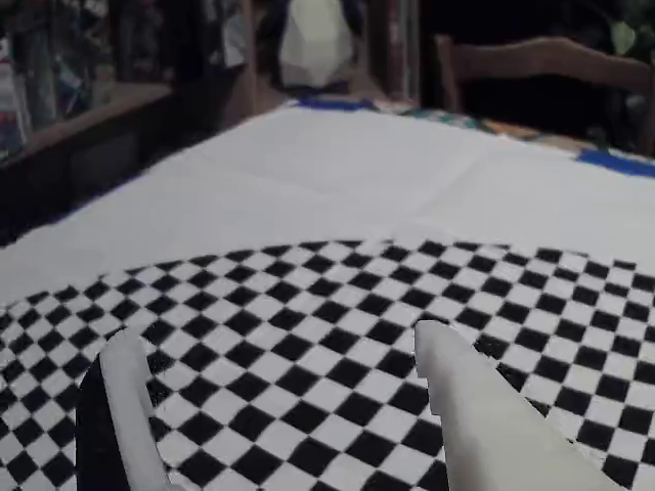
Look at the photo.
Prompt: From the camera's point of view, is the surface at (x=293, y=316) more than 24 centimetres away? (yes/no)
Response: Yes

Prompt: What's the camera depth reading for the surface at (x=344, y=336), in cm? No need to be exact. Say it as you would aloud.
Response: Thirty-four centimetres

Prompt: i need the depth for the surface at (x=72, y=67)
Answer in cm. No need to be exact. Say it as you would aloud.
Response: Eighty-eight centimetres

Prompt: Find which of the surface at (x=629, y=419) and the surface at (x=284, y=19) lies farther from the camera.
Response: The surface at (x=284, y=19)

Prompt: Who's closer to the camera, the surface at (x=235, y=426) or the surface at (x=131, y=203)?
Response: The surface at (x=235, y=426)

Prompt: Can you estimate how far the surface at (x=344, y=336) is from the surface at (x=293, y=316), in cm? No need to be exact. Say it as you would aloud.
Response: Four centimetres

